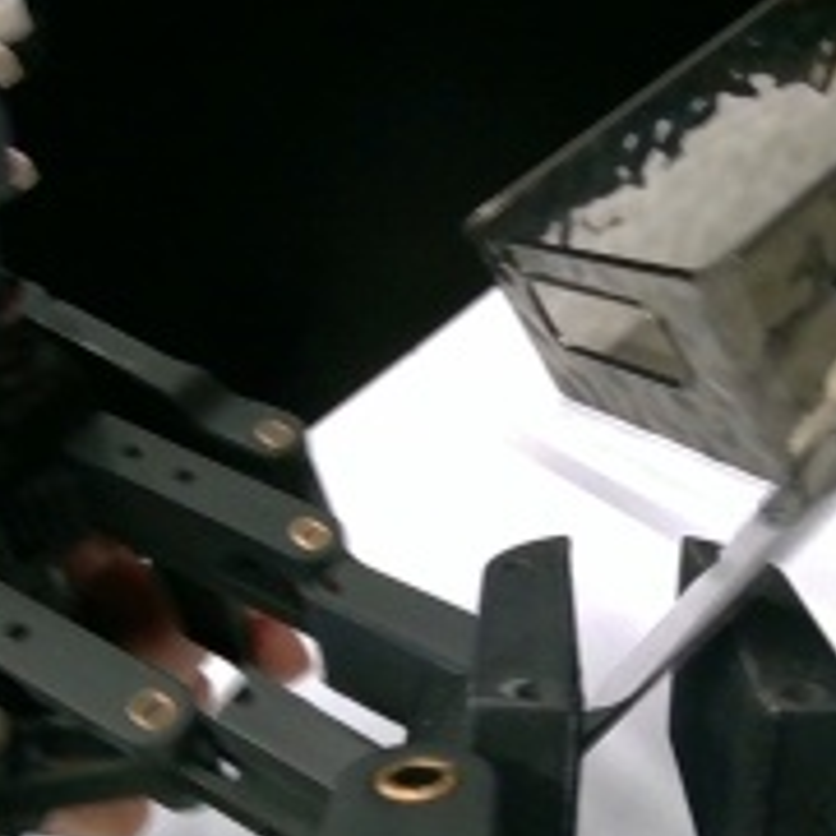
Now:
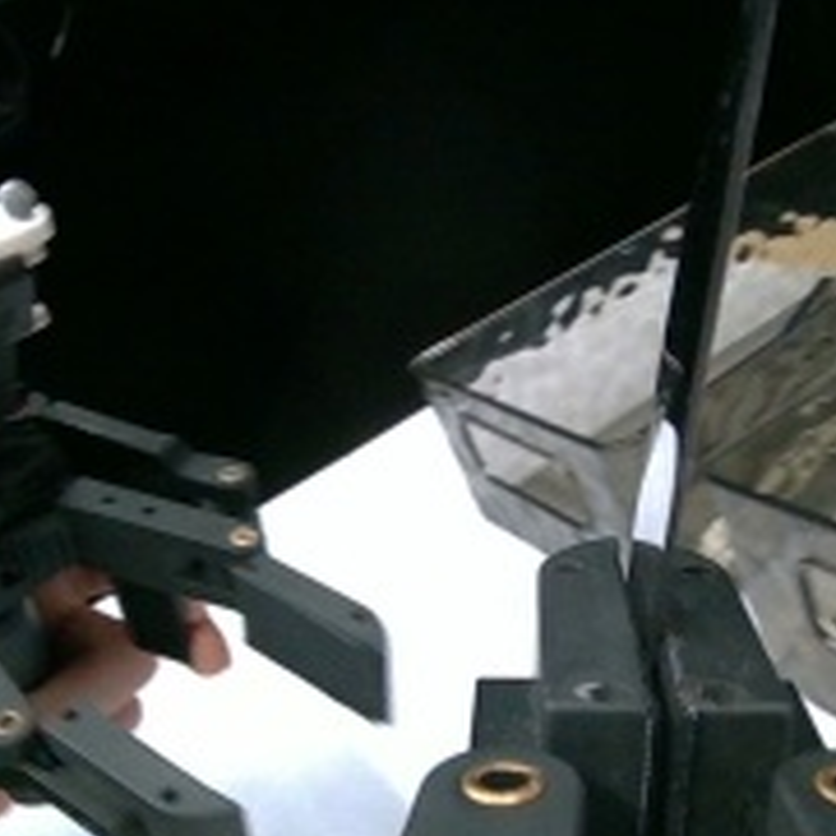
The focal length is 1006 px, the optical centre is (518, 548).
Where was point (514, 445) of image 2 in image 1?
[595, 300]
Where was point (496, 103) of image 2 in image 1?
out of view
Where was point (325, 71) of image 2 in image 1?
out of view
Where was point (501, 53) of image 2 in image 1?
out of view
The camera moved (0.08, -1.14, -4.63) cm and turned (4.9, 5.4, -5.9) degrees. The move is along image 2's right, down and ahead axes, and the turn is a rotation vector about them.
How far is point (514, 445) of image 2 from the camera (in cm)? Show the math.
In image 1: (595, 300)
Lens distortion: small
With the camera's turn undone = (595, 300) rotated by (-4.9, -5.4, 5.9) degrees = (520, 394)
Parallax in y = 394 - 445 = -51 px
Pixels from centre = 394 - 548 = -154 px
Depth = (focal length · move down - pixels from centre · move ahead) / parallax = (1006 · (-1.14) - (-154) · (-4.63)) / (-51) = (-1146.84 - 713.02) / (-51) = -1859.86 / (-51) = 36.5 cm
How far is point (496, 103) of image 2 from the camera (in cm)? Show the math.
In image 1: out of view, so can't triangulate
Depth by eye ≈ 114.0 cm
